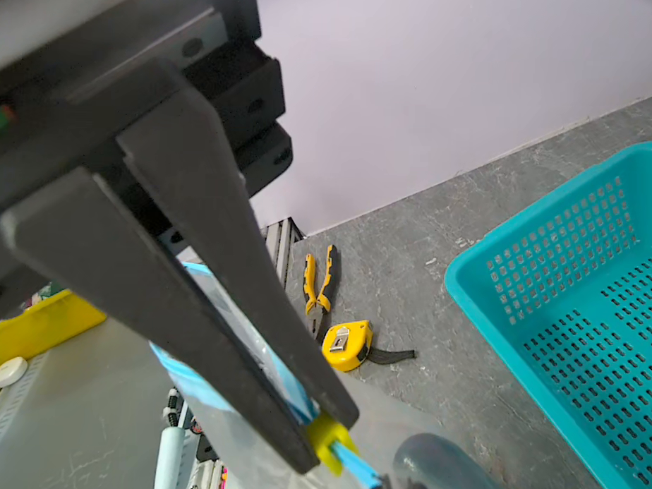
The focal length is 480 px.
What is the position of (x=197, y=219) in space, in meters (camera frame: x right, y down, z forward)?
(-0.027, -0.005, 0.109)

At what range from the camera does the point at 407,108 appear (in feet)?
2.43

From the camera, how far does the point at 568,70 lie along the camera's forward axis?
27.17 inches

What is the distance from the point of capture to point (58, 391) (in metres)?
0.82

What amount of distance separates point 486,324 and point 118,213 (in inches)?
13.34

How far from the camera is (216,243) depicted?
0.361 feet

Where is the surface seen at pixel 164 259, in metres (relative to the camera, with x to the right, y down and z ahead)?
(-0.033, 0.003, 0.106)

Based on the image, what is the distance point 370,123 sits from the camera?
758 mm

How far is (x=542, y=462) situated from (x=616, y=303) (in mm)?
176

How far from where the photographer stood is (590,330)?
443mm

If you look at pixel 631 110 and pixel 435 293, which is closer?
pixel 435 293

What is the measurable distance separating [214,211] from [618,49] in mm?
785

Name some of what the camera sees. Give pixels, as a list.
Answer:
- zipper (363, 472)

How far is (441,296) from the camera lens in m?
0.58

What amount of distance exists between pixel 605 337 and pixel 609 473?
0.657ft

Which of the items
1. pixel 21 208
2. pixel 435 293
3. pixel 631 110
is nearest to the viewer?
pixel 21 208

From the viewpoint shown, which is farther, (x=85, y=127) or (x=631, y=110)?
(x=631, y=110)

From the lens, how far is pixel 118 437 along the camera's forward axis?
0.67 m
